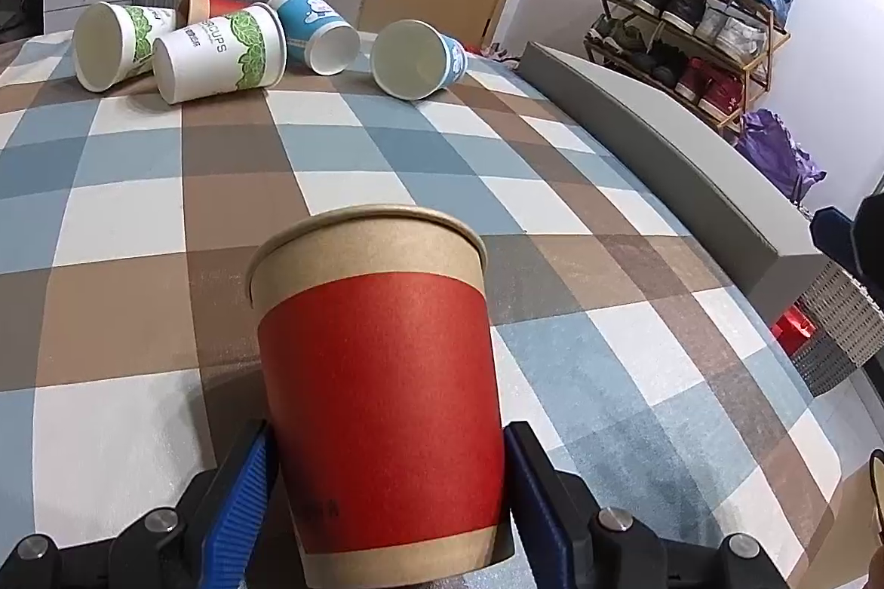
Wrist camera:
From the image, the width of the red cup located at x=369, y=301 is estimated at 5.3 centimeters.
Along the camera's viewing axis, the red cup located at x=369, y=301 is 9.9 centimeters out.
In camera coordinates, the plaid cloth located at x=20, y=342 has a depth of 13.5 centimeters.
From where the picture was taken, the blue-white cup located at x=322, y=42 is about 33.6 centimeters away.
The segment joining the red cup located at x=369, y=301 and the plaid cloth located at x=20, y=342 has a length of 14.0 centimeters.
